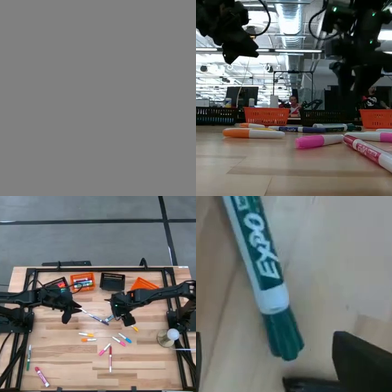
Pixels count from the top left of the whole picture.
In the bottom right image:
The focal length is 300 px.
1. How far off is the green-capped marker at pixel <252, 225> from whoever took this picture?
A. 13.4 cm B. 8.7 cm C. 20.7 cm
A
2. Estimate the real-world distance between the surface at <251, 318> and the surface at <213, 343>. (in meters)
0.024 m
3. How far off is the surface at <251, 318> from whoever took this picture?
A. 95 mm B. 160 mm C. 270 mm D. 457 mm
B
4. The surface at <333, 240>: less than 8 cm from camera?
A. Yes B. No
B
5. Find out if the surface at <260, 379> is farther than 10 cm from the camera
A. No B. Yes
B
